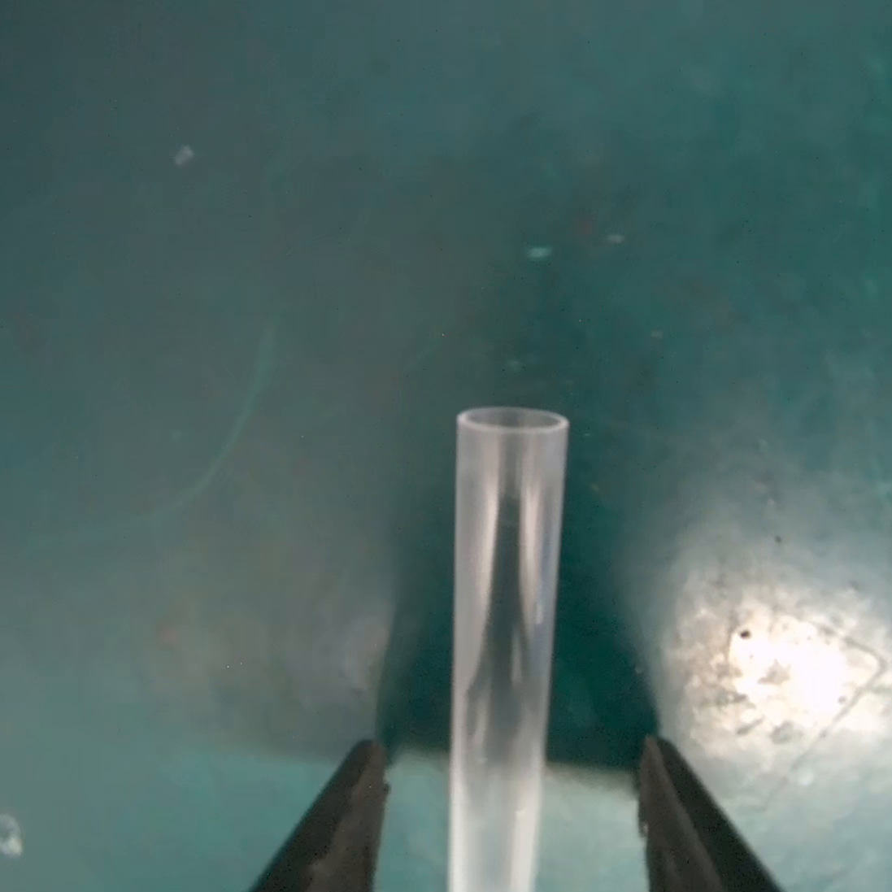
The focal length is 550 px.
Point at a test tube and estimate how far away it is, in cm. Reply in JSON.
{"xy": [512, 445], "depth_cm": 7.7}
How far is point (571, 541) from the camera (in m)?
0.081
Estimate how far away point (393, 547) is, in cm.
8.4
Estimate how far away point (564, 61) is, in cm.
6.6
